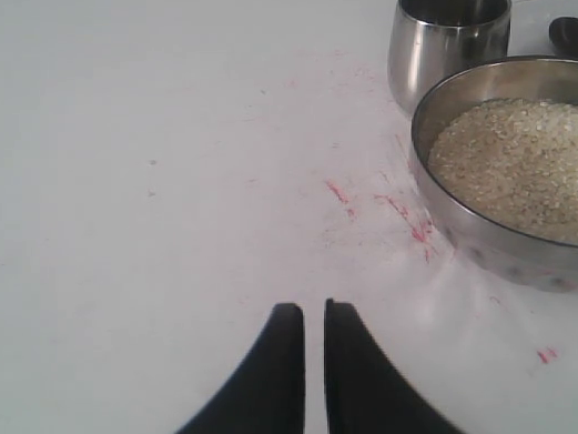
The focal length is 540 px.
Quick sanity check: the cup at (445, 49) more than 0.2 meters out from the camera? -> Yes.
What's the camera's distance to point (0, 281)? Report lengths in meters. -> Around 0.395 meters.
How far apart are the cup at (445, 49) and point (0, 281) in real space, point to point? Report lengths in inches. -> Around 14.8 inches.
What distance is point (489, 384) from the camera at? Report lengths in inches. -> Around 12.6 inches.
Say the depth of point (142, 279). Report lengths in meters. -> Around 0.388 meters.
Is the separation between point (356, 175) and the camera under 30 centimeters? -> No.
